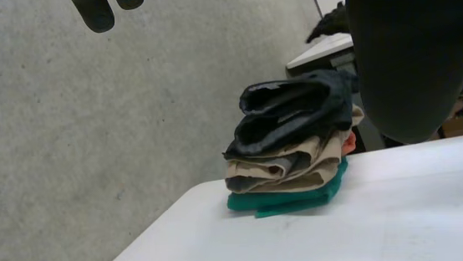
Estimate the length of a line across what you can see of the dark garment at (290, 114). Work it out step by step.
Real size: about 11.1 cm
Opposite edges: (283, 80), (297, 142)
Apparent size = sqrt((297 - 283)^2 + (142 - 80)^2) = 64 px
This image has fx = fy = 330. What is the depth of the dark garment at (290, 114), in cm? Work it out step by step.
Depth = focal length * real size / apparent size = 330 * 11.1 / 64 = 57.2 cm
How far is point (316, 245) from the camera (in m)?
0.465
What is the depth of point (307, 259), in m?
0.444
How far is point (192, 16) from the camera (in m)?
1.194
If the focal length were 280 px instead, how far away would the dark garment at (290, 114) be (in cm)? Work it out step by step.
Depth = focal length * real size / apparent size = 280 * 11.1 / 64 = 48.6 cm
